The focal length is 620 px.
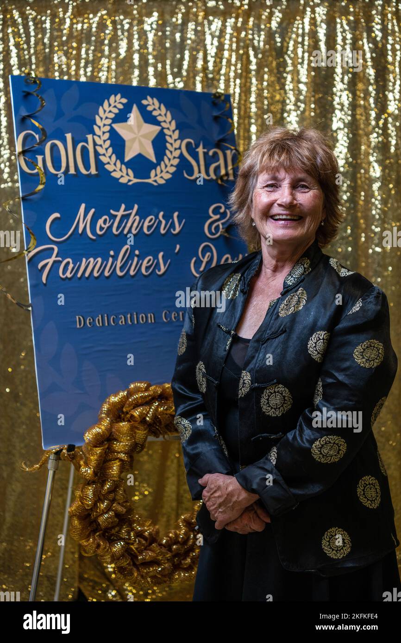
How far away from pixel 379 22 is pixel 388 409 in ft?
5.16

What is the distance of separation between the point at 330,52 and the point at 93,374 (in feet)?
5.24

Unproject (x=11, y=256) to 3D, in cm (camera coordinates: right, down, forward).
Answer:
(-73, -25, 240)

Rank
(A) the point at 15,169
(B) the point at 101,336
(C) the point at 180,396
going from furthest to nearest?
(A) the point at 15,169
(B) the point at 101,336
(C) the point at 180,396

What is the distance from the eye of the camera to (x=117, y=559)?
1904 millimetres

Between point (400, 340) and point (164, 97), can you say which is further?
point (400, 340)

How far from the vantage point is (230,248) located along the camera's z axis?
2.18m

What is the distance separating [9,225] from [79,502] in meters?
1.14

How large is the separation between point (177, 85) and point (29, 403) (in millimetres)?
1382

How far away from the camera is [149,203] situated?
2.08m

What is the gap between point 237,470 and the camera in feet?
5.02

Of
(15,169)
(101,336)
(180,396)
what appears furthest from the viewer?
(15,169)

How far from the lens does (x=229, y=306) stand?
1.61 meters

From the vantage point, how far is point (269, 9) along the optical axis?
2479 millimetres

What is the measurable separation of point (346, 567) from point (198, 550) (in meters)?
0.79

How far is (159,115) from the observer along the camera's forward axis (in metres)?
2.08

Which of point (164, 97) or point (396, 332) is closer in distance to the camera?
point (164, 97)

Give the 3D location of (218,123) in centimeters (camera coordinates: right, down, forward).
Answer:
(6, -70, 219)

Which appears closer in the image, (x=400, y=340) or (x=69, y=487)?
(x=69, y=487)

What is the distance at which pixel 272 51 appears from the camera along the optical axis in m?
2.50

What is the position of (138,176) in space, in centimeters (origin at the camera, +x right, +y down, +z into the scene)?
(-21, -48, 206)

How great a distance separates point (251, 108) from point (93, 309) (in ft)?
3.60

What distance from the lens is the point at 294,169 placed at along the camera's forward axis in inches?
59.1
